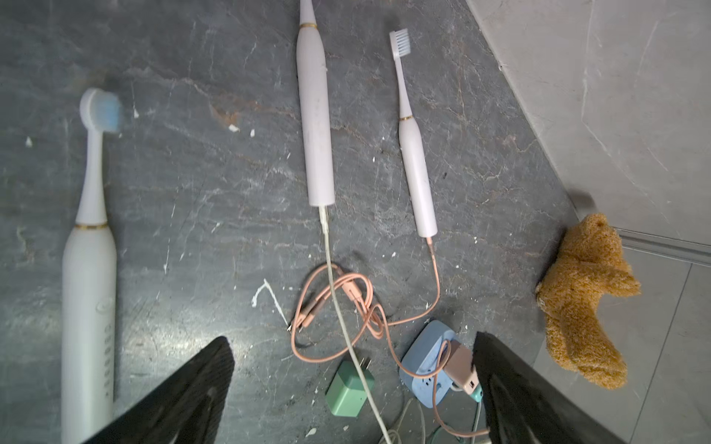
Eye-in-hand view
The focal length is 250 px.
**Question:** Tool tip moves 7.1 cm along its heading. Still short of the blue-bristled toothbrush @ (88, 276) afterwards? Return a boolean.
**Answer:** false

**Question:** Shift the hand to face the blue power strip @ (421, 369): how much over and up or down (cm)? Answer in a sentence.
**Answer:** Pointing the fingers straight at the blue power strip @ (421, 369) calls for a shift of 9.0 cm right and 23.9 cm down.

**Question:** Is the blue-bristled toothbrush @ (88, 276) found on the right side of the jaws from the camera's view? Return a boolean.
**Answer:** false

**Question:** How far is it, along the gripper's heading, from the fingertips to the blue power strip @ (421, 369) (cm)? Answer in a sentence.
**Answer:** The approach depth from the fingertips to the blue power strip @ (421, 369) is about 14.6 cm.

